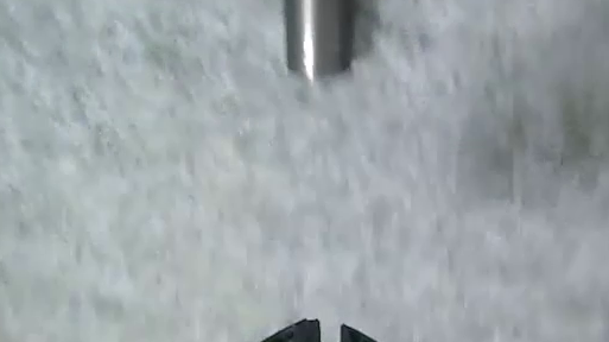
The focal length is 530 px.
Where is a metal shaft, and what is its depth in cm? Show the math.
Pixel: (321, 19)
Endpoints: (284, 23), (354, 23)
Apparent size = 354 - 284 = 70 px
Actual size ~ 1.9 cm
Distance = focal length * actual size / apparent size = 530 * 1.9 / 70 = 14.4 cm
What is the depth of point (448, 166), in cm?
16.7
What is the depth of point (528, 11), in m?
0.14
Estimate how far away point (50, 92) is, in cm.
16.0
